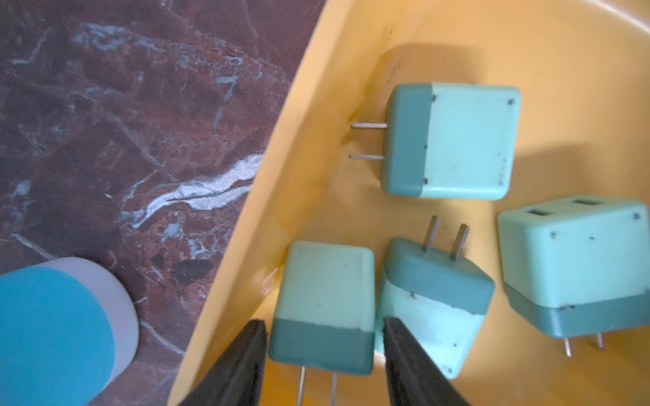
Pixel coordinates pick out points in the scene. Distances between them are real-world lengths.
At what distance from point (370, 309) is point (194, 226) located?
0.109 metres

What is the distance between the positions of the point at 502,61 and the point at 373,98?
0.057 meters

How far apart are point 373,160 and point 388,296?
0.194 feet

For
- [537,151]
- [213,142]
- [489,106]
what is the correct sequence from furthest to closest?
[213,142] > [537,151] > [489,106]

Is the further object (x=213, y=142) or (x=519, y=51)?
(x=213, y=142)

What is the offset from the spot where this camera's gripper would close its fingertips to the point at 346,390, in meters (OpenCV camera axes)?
(0.013, 0.051, 0.035)

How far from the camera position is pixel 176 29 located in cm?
12.3

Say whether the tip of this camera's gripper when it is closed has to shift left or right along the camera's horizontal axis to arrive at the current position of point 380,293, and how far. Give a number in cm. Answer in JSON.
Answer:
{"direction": "right", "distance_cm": 2.6}

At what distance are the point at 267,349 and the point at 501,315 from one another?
0.115 meters

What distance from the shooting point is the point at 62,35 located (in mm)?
131

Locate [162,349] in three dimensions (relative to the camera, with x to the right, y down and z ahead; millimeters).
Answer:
(-106, 91, 150)

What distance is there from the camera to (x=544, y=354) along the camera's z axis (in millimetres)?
114

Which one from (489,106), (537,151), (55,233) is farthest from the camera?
(55,233)

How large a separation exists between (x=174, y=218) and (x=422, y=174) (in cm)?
13.8

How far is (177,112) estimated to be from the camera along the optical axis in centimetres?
12.8

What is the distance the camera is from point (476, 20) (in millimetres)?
99

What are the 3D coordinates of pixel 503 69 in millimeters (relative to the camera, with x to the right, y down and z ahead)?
(80, -55, 101)

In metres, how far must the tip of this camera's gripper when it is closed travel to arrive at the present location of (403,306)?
0.034

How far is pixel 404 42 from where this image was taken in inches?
4.05

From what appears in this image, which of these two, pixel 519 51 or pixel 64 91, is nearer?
pixel 519 51

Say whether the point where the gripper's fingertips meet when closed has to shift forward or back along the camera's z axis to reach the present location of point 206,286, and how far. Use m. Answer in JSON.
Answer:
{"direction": "forward", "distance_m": 0.045}

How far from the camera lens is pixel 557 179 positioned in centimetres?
10.4

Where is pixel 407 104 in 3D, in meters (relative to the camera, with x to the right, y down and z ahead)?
(0.032, -0.035, 0.087)

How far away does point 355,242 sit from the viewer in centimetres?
12.0

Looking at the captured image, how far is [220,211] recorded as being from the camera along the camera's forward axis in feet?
0.435

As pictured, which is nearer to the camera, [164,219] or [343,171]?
[343,171]

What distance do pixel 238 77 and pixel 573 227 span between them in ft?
0.526
